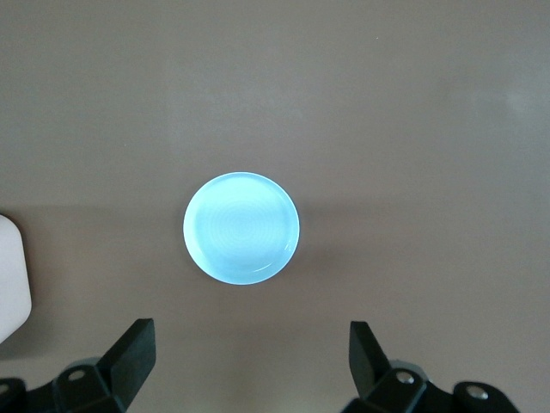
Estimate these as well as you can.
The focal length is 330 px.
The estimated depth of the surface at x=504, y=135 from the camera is 55 centimetres.
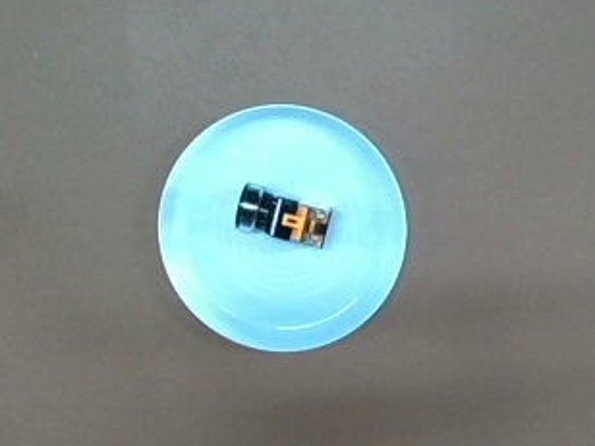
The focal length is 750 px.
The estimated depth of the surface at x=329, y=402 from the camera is 59 centimetres.
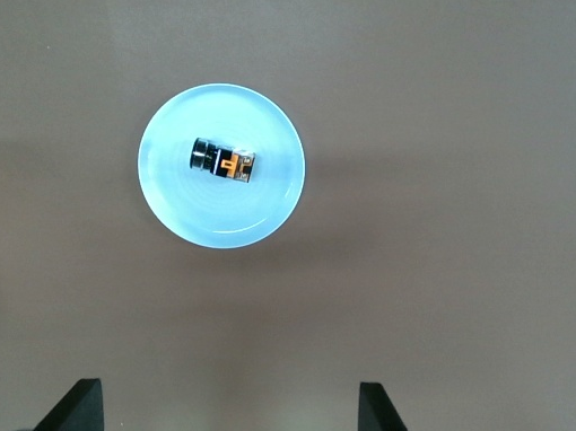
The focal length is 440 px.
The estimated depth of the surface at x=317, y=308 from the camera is 56 centimetres.
